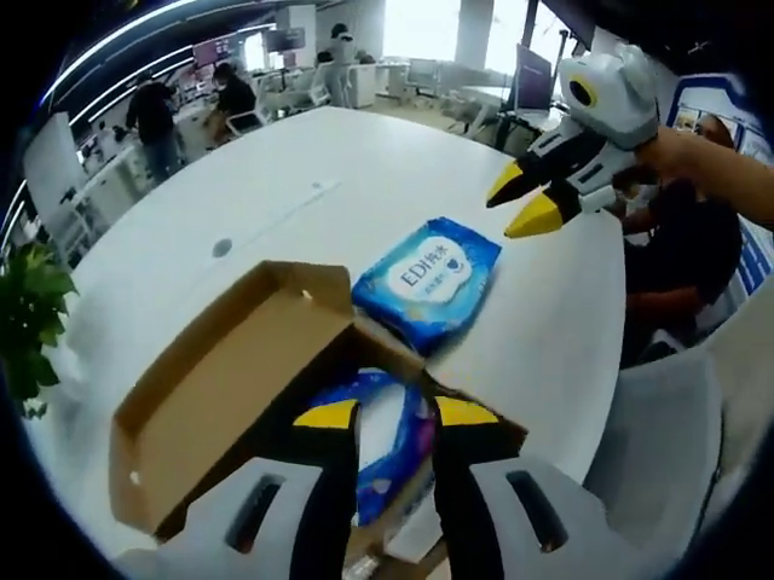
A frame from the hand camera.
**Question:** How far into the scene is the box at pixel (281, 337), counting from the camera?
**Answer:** 0.201 m

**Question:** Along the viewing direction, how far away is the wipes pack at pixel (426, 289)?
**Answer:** 0.267 m

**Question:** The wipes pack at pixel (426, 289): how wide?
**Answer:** 0.116 m

